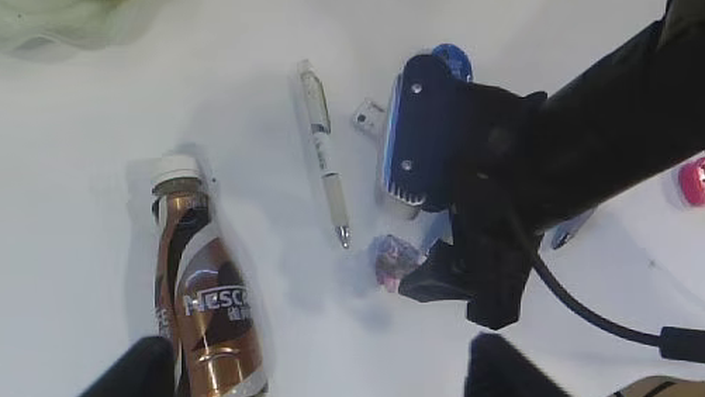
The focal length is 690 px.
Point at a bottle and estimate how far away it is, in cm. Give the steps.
Pixel: (203, 309)
Edges: (155, 293), (241, 274)
Size in pixels = sqrt((241 - 155)**2 + (293 - 274)**2) = 88 px
Physical size ~ 5.4 cm
Depth = focal length * physical size / size in pixels = 690 * 5.4 / 88 = 42.3 cm
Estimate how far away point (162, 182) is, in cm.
44.8
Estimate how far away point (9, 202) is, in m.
0.457
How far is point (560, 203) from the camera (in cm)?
32.7
